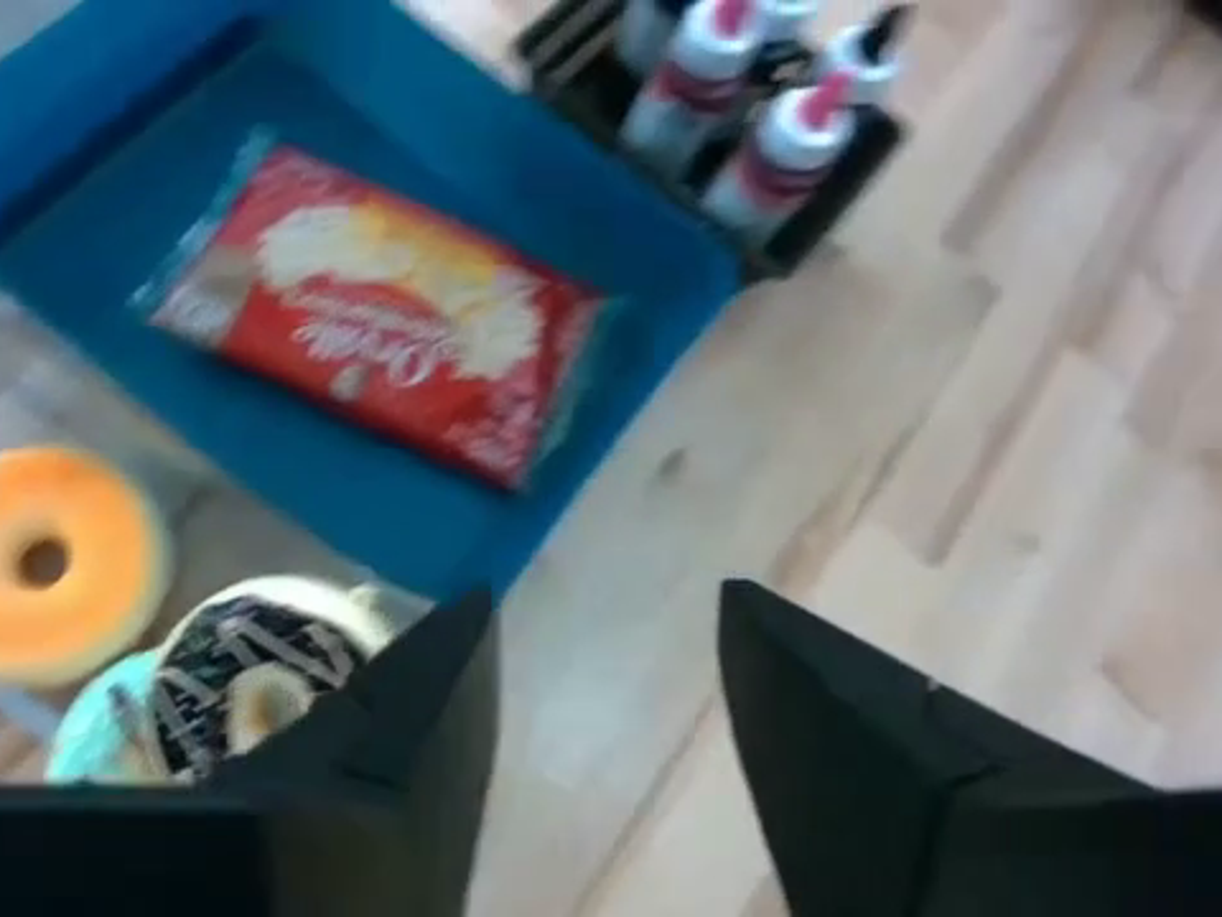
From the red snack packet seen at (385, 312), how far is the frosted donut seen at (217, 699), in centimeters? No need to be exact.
Roughly 16 centimeters
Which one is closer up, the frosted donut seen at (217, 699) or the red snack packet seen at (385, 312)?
The frosted donut
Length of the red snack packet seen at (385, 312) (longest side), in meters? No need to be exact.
Roughly 0.17 meters
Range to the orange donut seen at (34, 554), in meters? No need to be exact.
Roughly 0.29 meters
